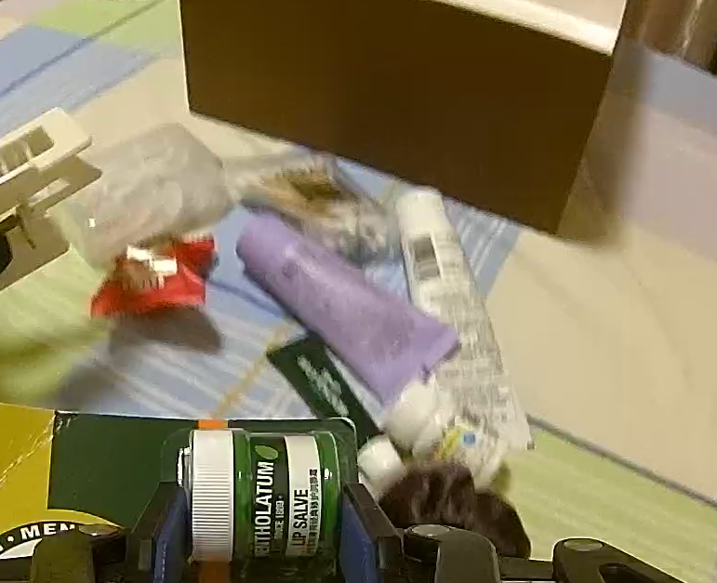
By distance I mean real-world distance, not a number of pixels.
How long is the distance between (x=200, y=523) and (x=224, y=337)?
0.18 metres

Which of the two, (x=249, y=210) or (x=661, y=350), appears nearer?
(x=661, y=350)

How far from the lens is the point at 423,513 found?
220mm

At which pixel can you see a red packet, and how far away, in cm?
(164,277), 28.4 cm

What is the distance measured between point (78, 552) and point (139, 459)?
2.47 inches

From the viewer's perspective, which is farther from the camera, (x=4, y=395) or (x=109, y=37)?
(x=109, y=37)

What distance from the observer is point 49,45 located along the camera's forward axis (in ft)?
1.57

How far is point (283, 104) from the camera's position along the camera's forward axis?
39.1 centimetres

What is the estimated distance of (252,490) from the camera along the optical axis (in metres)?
0.13

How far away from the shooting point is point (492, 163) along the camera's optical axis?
360 millimetres

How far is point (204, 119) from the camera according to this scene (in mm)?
421

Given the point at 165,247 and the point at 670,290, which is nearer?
the point at 165,247

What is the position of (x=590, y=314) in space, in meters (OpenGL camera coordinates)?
(0.118, -0.010, -0.339)

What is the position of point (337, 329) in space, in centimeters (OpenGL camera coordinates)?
(-0.9, -1.6, -29.8)

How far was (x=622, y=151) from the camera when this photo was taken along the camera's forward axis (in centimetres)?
44.8

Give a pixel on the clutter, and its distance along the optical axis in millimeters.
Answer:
(415, 54), 333 millimeters

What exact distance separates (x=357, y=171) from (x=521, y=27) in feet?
0.43

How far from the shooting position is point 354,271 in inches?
12.14

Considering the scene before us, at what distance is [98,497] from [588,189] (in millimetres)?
357
